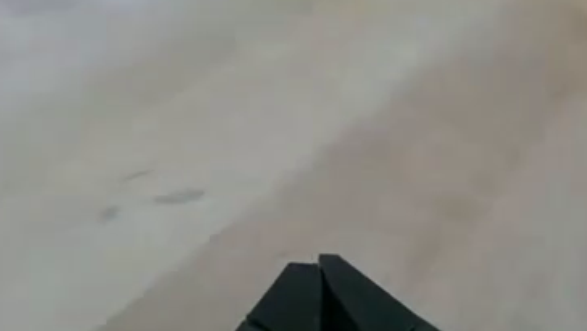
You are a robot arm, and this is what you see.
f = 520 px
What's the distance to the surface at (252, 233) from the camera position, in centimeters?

13.4

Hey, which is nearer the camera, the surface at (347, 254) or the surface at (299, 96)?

surface at (347, 254)

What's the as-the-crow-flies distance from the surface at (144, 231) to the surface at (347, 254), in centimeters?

5.2

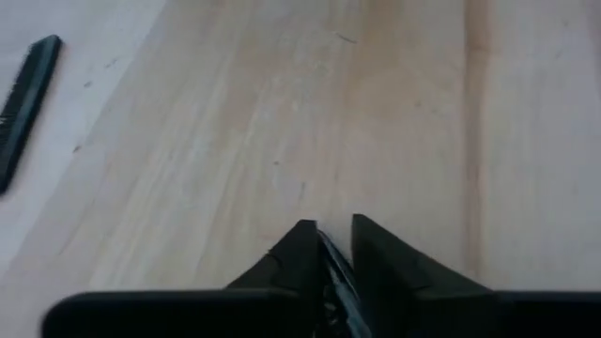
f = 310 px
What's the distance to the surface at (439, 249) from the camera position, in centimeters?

9.3

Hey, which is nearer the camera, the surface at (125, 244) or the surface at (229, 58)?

surface at (125, 244)

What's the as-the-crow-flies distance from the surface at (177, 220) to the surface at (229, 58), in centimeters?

7.9

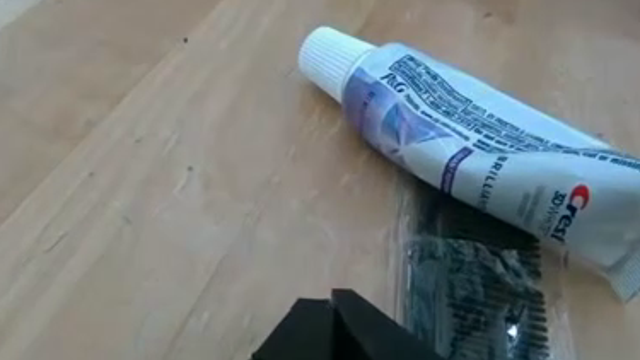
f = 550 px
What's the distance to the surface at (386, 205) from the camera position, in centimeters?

13.0

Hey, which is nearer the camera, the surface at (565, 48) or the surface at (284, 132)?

surface at (284, 132)

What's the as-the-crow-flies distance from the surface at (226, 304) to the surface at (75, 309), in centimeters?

2.9

